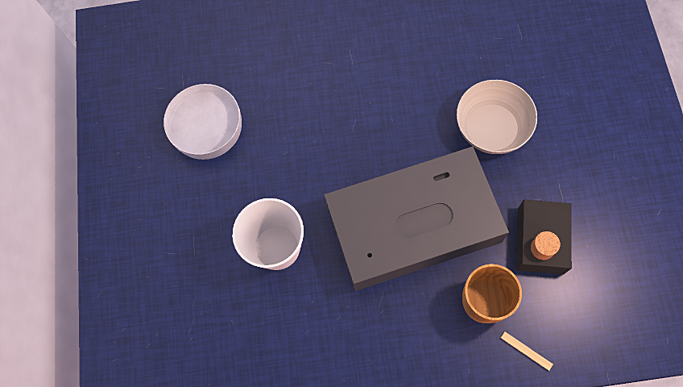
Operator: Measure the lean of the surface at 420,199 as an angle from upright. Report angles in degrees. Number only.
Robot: 90
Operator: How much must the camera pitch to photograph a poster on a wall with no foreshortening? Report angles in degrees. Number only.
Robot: 71
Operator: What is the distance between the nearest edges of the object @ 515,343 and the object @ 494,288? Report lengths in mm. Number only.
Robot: 16
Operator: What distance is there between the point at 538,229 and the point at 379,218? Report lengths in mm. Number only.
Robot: 203
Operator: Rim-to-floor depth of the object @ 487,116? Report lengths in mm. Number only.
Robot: 39
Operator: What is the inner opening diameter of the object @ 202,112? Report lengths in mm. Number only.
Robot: 106
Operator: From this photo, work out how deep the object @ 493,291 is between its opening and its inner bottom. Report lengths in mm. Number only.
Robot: 67
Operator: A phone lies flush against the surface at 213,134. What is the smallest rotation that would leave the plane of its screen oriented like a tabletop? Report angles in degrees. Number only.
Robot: 0
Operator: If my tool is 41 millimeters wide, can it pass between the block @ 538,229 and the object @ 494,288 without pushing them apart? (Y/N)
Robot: N
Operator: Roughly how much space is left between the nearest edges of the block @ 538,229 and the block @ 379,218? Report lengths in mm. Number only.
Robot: 20
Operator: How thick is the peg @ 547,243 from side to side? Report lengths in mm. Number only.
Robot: 30
